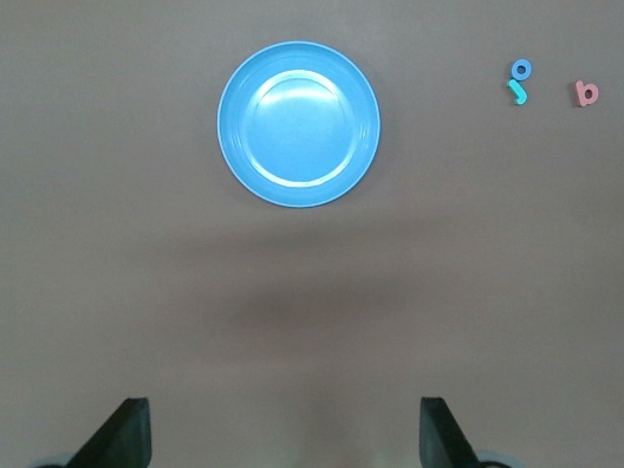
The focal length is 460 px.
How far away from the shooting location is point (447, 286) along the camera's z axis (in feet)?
2.063

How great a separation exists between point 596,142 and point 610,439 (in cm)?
45.2

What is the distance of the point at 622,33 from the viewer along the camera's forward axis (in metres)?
0.557

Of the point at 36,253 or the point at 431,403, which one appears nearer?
the point at 431,403

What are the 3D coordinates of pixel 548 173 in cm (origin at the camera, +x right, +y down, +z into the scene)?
(31.1, -8.0, 59.6)

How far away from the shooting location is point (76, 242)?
60.8cm

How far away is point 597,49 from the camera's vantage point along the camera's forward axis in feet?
1.841

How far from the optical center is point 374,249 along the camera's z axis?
0.616 metres

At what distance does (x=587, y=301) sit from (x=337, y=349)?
35.9cm

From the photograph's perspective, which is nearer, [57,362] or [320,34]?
[320,34]

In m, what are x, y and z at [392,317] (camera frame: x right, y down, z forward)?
(0.113, 0.116, 0.638)

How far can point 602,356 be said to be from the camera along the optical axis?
25.84 inches

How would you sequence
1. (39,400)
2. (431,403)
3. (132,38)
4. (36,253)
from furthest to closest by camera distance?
(39,400) → (36,253) → (132,38) → (431,403)

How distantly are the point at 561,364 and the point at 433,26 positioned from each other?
1.652 feet

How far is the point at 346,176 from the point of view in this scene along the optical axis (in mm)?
578

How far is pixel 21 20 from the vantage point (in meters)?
0.545

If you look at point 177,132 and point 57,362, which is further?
point 57,362

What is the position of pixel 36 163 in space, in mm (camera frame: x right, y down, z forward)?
(-353, -90, 584)

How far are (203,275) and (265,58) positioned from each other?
291 mm

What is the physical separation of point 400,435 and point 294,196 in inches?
15.51

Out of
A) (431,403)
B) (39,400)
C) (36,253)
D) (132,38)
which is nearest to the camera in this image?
(431,403)

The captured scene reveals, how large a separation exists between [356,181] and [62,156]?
375mm

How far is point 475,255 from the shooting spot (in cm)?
61.9
